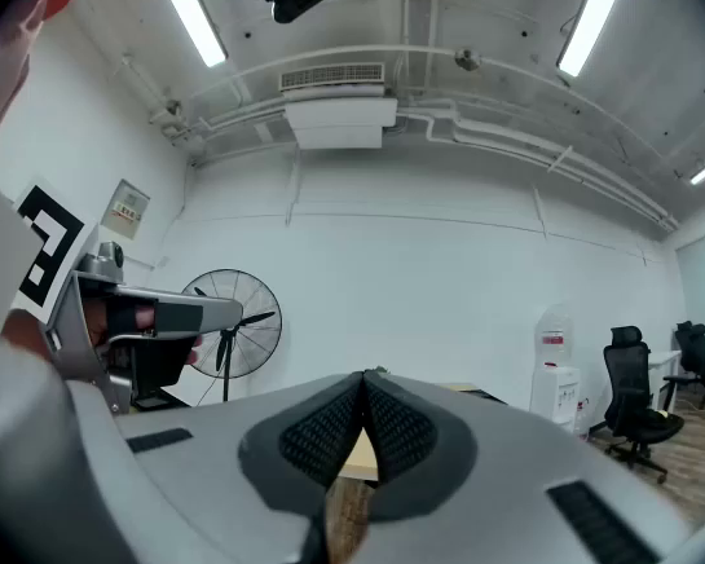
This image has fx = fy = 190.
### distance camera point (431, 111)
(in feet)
4.0

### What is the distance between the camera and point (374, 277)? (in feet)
5.0

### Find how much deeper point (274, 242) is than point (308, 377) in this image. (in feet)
1.1

